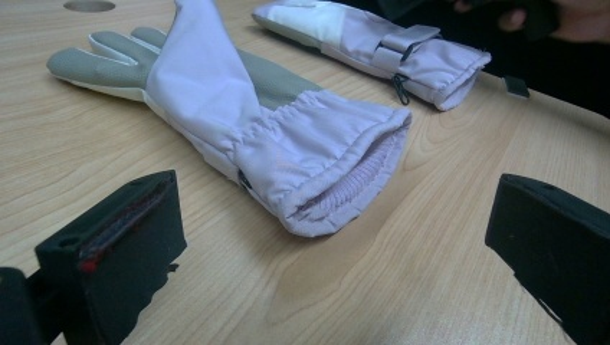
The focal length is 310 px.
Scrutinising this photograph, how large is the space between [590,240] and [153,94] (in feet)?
0.658

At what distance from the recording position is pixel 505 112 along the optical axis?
11.43 inches

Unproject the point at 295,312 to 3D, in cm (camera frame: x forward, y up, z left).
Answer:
(12.4, -5.6, 0.4)

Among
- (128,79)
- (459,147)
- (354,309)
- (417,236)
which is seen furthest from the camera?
(459,147)

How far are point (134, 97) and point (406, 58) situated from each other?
0.222 m

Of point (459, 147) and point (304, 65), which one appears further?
point (304, 65)

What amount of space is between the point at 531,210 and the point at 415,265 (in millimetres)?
82

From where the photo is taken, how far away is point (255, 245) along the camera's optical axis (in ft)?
0.477

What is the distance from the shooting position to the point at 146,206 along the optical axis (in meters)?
0.071

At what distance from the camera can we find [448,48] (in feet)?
0.920

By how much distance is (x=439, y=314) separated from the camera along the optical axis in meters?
0.132

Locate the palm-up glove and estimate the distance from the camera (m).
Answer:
(238, 122), 0.169 m

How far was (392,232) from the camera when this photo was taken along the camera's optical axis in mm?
163

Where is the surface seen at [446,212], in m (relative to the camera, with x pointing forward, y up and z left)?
(0.181, -0.023, -0.082)

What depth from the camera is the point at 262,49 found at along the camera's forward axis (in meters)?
0.320

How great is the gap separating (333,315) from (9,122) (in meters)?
0.215

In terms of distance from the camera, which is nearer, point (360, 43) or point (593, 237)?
point (593, 237)

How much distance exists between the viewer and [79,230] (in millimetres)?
58
